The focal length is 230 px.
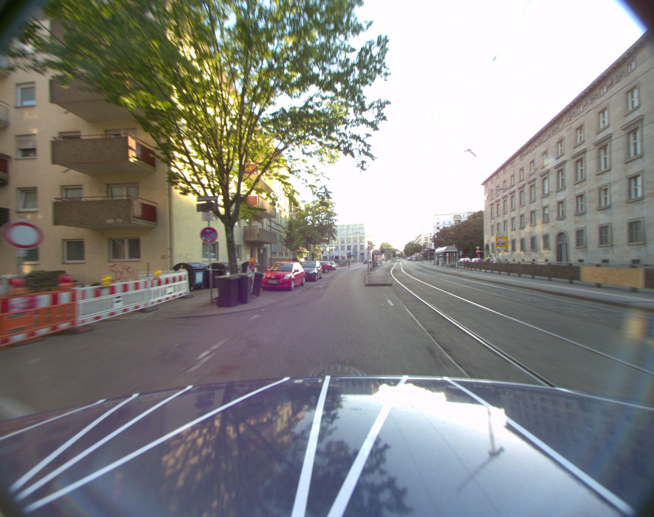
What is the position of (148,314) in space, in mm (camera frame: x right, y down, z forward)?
(-5894, 1740, 7530)

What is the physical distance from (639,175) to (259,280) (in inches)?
1345

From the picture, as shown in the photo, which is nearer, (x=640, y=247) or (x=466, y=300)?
(x=466, y=300)

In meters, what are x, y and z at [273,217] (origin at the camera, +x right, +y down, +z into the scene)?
(-5.81, -4.53, 24.25)

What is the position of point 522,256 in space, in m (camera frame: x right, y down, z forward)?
(34.95, -0.78, 41.42)

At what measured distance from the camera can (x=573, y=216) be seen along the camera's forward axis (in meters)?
29.0

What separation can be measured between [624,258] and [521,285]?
21.8m

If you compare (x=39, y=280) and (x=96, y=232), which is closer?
(x=39, y=280)

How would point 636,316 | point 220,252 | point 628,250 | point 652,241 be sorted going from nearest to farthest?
point 636,316, point 220,252, point 652,241, point 628,250

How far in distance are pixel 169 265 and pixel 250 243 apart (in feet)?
32.7

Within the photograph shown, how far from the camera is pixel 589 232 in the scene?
26.6 meters

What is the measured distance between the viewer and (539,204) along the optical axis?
118 feet

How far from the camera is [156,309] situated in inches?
336

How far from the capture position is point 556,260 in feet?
106

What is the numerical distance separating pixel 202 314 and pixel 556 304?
11837 millimetres

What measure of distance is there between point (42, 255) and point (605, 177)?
4676 centimetres

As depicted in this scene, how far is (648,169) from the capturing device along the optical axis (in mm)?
20199

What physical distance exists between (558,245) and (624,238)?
10.3m

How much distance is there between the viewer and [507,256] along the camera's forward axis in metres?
46.9

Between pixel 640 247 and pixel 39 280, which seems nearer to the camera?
pixel 39 280

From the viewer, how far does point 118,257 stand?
11980mm

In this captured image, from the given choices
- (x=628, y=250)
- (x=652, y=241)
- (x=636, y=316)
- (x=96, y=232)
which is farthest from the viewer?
(x=628, y=250)

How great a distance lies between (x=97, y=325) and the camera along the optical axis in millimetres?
5971
